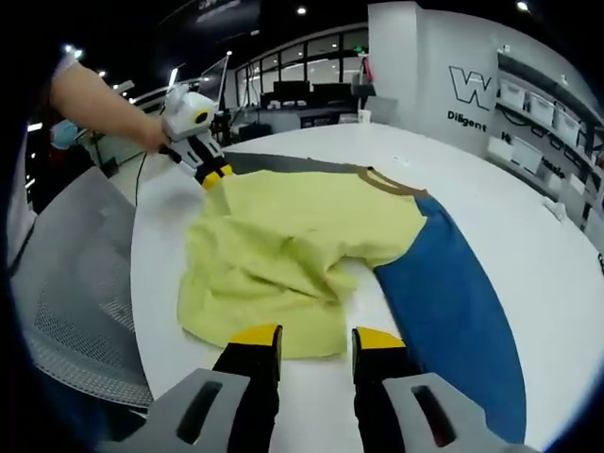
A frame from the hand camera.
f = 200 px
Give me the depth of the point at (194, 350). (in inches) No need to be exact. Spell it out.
Five inches
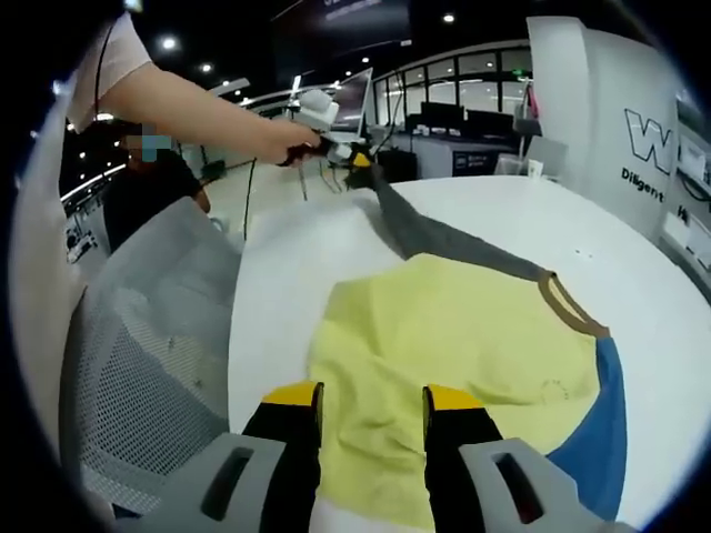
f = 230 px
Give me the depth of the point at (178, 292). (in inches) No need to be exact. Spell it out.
Eight inches
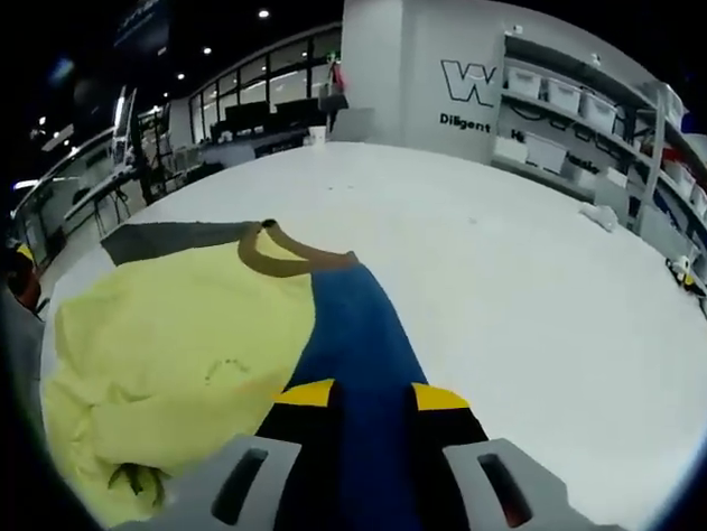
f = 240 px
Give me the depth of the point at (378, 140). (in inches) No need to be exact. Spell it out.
Eighty-eight inches
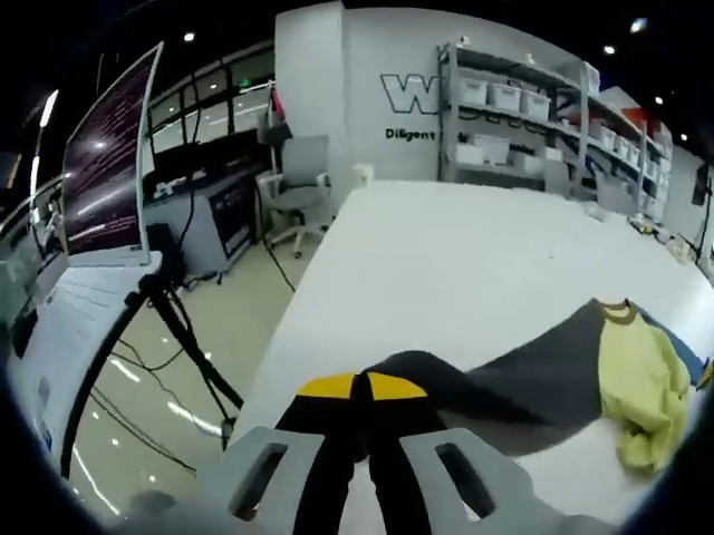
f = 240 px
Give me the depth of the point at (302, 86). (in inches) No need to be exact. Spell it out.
Seventy-one inches
